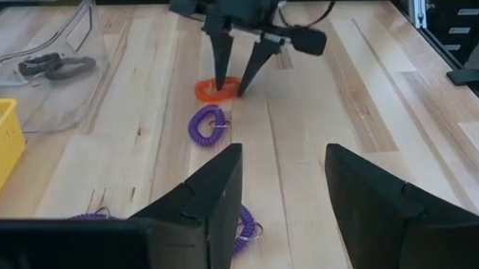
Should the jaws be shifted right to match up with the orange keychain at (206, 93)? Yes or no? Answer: No.
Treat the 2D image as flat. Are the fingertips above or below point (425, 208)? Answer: Above.
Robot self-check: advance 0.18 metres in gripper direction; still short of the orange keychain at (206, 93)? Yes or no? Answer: Yes.
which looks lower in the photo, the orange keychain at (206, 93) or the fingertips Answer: The fingertips.
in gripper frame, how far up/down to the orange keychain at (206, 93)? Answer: 0.064 metres down.
